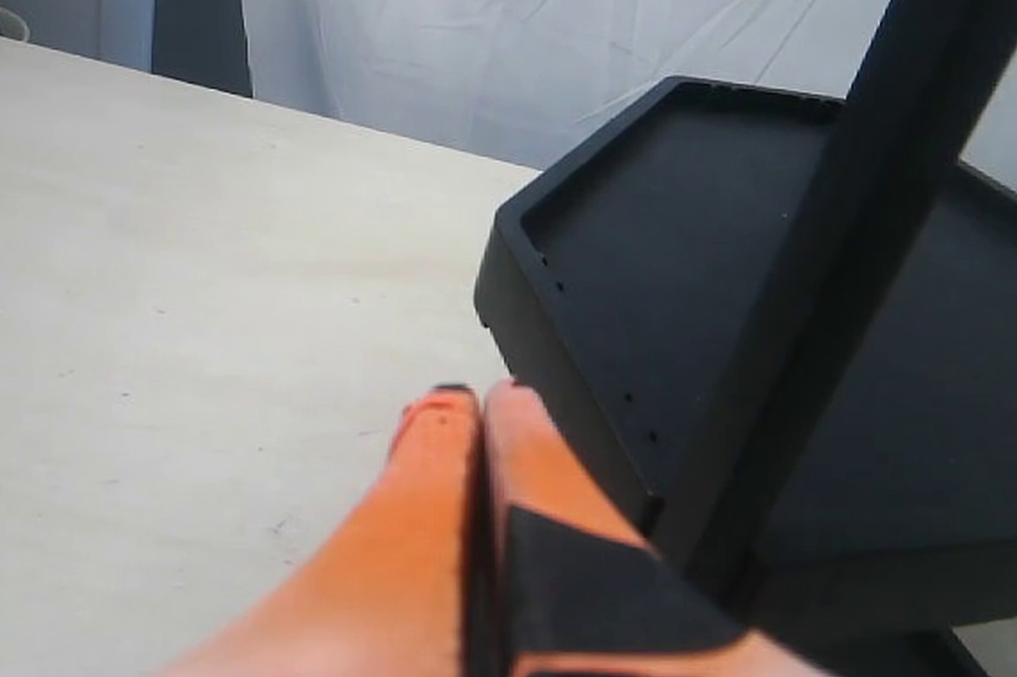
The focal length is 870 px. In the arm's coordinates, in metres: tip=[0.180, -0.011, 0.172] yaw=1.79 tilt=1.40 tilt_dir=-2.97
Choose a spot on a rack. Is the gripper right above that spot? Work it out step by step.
Rack: at (691, 236)
Spot straight below the gripper: below the image
Offset right in the image ≈ 0.095 m
Offset up in the image ≈ 0.181 m
Image right, in the arm's axes = (cos(yaw), sin(yaw)) = (cos(1.79), sin(1.79)) = (-0.217, 0.976)
Image up, in the arm's axes = (-sin(yaw), cos(yaw)) = (-0.976, -0.217)
Move = offset right × image right + offset up × image up = 0.095 × (-0.217, 0.976) + 0.181 × (-0.976, -0.217) = (-0.197, 0.053) m
New position = tip + move = (0.180, -0.011) + (-0.197, 0.053) = (-0.017, 0.042) m
Length of the move = √((-0.197)² + 0.053²) = 0.204 m
Lined up (within 0.02 m)? 0.204 ≥ 0.02, so no
